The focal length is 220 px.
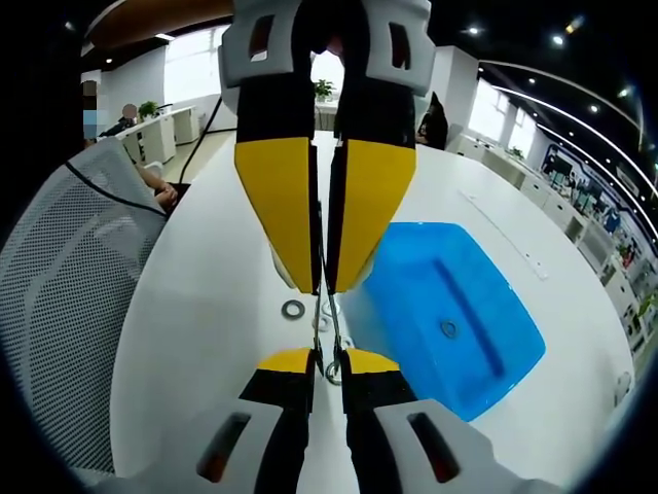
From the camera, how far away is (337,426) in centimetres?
10.7

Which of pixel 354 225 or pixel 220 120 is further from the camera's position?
pixel 220 120

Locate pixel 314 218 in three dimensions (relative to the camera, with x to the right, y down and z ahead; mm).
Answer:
(-5, -10, 63)

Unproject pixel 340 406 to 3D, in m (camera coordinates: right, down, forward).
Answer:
(0.007, 0.103, 0.119)

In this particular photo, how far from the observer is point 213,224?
24.4cm

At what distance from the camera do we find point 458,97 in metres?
2.862

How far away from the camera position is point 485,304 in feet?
0.554

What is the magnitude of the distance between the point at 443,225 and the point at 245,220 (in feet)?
0.758

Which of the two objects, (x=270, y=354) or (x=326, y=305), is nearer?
(x=270, y=354)

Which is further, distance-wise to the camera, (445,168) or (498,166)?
(498,166)

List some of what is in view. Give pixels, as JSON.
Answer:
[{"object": "mesh chair", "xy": [62, 309]}]

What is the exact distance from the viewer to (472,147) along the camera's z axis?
8.105 ft

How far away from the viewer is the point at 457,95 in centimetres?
283.7

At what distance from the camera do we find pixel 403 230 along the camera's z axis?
193 mm

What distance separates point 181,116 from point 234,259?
4.241 metres

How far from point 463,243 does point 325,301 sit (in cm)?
15.7

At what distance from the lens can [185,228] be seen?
0.232 m

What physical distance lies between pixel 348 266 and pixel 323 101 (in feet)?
10.563
